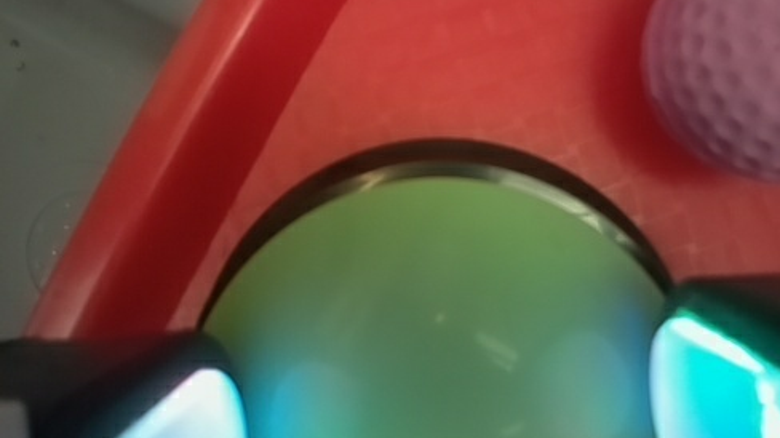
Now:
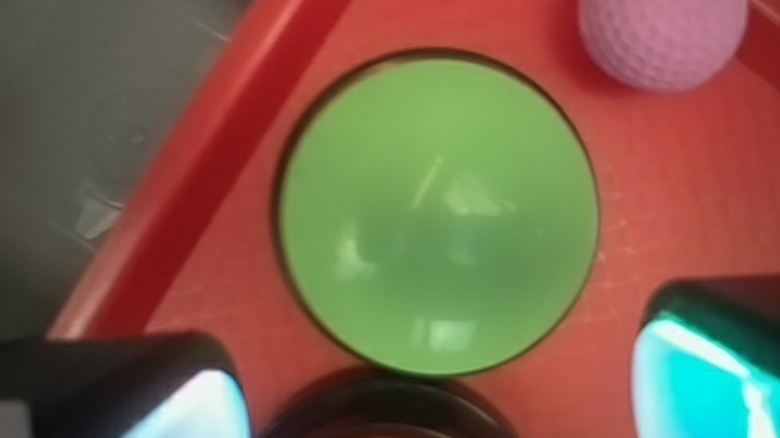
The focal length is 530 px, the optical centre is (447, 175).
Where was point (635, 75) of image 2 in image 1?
[752, 168]
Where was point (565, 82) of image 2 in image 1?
[627, 169]
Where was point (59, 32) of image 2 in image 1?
out of view
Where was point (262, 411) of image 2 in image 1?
out of view
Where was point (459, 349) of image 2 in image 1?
out of view
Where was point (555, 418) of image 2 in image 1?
out of view
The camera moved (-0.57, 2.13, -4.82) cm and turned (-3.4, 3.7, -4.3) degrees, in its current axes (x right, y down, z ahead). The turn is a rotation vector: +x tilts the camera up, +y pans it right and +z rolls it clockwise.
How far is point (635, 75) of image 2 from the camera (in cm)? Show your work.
Same point in image 1: (752, 168)
Lens distortion: too large to triangulate
Depth by eye ≈ 12.5 cm
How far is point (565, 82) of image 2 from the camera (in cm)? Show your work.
Same point in image 1: (627, 169)
Lens distortion: small
With the camera's turn undone = (627, 169) rotated by (3.4, -3.7, 4.3) degrees = (591, 150)
Shift in y = 150 − 82 = 68 px
Pixels from centre = 150 − 175 = -25 px
Depth = (focal length × move down − pixels from centre × move ahead) ÷ shift = (530 × 2.13 − (-25) × (-4.82)) ÷ 68 = (1128.9 − 120.5) ÷ 68 = 1008.4 ÷ 68 = 14.8 cm
